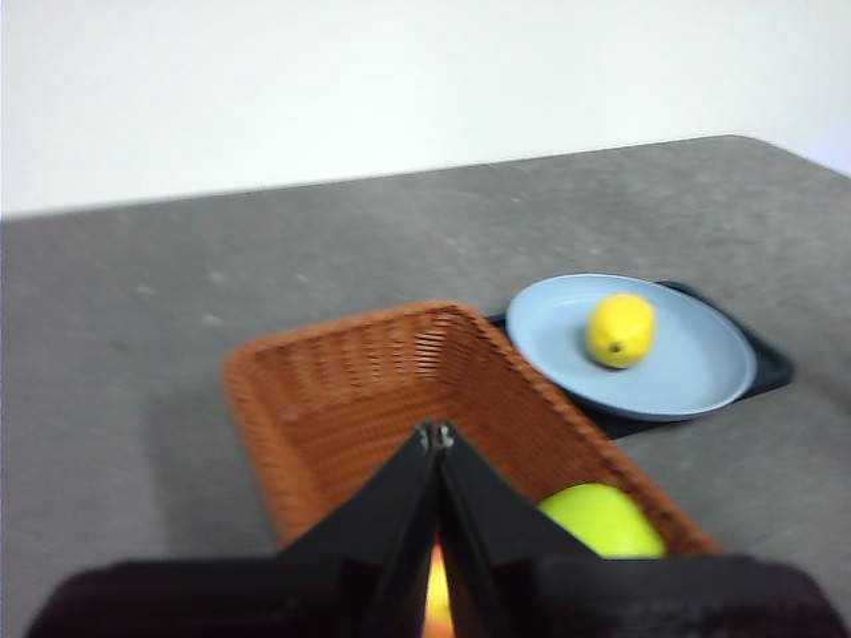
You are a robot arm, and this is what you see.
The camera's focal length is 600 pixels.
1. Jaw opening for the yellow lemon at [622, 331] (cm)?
5.4 centimetres
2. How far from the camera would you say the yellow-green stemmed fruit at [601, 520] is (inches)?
11.8 inches
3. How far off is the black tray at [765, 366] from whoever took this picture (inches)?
21.3 inches
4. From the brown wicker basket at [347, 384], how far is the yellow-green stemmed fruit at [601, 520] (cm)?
22.3 centimetres
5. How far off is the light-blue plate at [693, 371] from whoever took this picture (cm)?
51.8 centimetres
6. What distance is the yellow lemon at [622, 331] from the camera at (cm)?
48.6 centimetres
